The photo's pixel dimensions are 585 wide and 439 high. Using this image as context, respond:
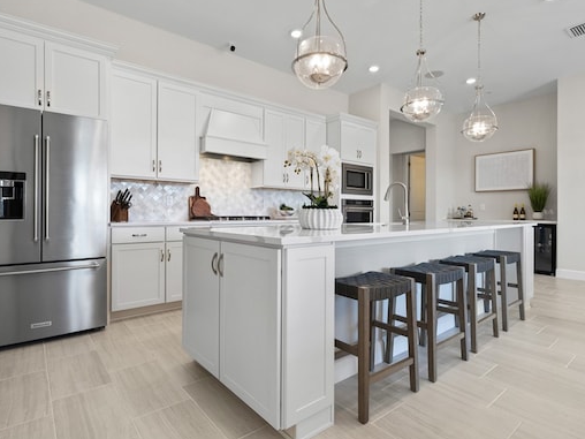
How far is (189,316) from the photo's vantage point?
2148 mm

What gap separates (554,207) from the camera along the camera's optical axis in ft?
18.9

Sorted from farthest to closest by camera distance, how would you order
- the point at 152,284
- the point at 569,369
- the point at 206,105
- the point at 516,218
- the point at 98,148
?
1. the point at 516,218
2. the point at 206,105
3. the point at 152,284
4. the point at 98,148
5. the point at 569,369

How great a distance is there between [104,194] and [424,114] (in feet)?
10.7

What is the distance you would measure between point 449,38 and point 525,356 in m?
3.55

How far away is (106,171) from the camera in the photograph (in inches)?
111

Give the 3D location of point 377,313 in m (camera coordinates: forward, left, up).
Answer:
(2.26, -0.57, -0.64)

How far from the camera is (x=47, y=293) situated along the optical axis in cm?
256

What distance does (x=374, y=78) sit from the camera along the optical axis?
519 centimetres

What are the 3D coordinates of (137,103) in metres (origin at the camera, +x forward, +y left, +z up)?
(3.36, 1.59, 1.20)

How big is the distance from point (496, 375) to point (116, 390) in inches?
90.2

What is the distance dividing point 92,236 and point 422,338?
2.75m

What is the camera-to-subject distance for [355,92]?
18.9ft

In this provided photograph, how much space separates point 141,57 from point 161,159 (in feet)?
4.07

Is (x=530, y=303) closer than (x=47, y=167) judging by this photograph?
No

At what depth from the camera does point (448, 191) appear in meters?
6.91

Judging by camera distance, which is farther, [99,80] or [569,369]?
[99,80]

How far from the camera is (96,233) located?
9.04ft

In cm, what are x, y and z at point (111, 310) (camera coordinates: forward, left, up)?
(307, 168, -84)

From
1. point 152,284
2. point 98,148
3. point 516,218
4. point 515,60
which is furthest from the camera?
point 516,218

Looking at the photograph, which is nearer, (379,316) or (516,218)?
(379,316)

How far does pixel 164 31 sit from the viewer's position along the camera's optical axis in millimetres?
3844

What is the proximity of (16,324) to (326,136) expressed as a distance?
4259 mm
